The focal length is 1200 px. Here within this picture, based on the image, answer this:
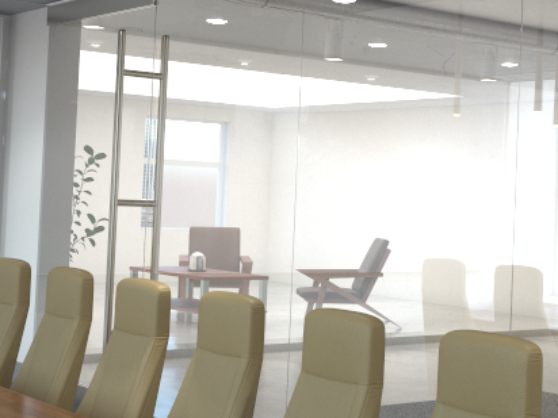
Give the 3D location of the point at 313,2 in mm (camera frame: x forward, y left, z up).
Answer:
(7803, -225, 1352)

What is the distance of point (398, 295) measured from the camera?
7.02 metres

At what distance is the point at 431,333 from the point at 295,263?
1.38m

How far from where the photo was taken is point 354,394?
4.48 metres

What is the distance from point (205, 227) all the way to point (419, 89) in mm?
2476

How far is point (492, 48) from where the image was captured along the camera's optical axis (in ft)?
21.1

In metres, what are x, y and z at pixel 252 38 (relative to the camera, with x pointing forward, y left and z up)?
(8.38, 0.18, 1.19)

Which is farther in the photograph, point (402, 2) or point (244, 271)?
point (244, 271)

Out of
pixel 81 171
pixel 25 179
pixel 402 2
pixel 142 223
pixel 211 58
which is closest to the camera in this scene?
pixel 402 2

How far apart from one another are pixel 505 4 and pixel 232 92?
273 centimetres

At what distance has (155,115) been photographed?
374 inches

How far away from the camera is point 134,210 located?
971 centimetres

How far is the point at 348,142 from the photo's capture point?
7453mm

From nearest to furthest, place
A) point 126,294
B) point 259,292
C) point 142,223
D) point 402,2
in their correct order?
point 126,294 → point 402,2 → point 259,292 → point 142,223

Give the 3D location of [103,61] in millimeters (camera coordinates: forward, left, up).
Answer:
(10251, 1465, 1245)

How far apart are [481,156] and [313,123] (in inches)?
62.2

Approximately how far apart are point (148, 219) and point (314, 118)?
7.43 ft

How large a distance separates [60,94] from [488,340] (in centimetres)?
763

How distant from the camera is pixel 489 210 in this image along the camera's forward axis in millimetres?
6412

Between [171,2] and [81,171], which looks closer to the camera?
[171,2]

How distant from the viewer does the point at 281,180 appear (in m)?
8.04

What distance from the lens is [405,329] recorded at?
6.96 metres

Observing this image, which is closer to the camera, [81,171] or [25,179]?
[81,171]
